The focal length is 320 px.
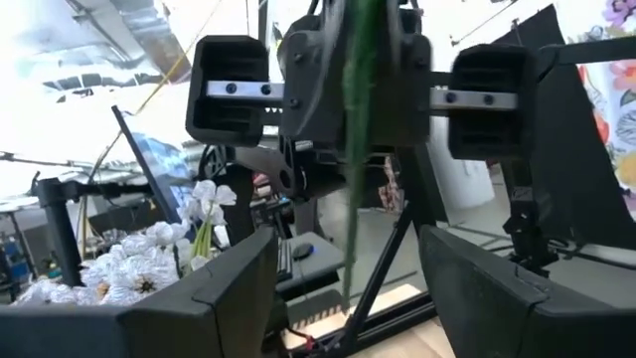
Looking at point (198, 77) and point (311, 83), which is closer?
point (311, 83)

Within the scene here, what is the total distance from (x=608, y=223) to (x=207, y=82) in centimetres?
273.5

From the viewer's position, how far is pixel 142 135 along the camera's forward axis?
917mm

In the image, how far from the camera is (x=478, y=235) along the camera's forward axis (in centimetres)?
335.2

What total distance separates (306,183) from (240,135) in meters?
0.126

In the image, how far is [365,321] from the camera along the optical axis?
2.164 feet

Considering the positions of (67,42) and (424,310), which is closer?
(424,310)

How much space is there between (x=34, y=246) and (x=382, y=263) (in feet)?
16.452

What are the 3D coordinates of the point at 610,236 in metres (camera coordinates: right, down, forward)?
(1.919, 0.357, 2.110)

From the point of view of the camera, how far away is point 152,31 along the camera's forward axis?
296.7 centimetres

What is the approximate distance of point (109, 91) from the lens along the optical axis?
11.424ft

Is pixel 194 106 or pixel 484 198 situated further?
pixel 484 198

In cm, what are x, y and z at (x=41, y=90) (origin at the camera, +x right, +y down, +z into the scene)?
(-284.2, -92.7, 323.7)

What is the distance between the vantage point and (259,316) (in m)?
0.086

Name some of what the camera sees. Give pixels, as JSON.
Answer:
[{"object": "stem", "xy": [357, 149]}]

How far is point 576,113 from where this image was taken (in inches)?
77.11

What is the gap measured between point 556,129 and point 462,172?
2.033 m

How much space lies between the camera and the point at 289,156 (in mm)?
294
